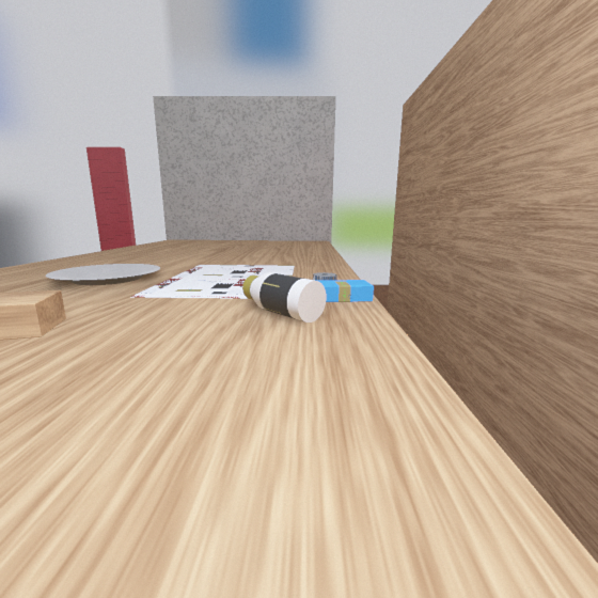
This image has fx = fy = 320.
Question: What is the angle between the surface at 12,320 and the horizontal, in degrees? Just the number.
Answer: 90

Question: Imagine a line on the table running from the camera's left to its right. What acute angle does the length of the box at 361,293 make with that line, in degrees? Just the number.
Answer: 5

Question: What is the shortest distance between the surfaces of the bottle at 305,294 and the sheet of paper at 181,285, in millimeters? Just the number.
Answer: 24

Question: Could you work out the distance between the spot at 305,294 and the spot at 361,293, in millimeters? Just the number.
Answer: 118

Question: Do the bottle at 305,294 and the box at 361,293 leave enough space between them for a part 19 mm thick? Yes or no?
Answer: Yes.

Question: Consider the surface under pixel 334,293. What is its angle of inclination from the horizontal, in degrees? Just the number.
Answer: 90

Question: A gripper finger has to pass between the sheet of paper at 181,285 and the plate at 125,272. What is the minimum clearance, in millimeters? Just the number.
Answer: 23

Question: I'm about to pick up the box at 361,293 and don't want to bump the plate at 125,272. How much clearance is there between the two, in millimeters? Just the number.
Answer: 275

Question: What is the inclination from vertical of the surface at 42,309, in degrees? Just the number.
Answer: 0

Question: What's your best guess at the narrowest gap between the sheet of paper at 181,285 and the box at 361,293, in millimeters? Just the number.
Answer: 33

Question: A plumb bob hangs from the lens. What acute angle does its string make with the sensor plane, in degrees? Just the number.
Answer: 14

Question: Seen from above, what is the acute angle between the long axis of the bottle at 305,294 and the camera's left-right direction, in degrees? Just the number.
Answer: 44

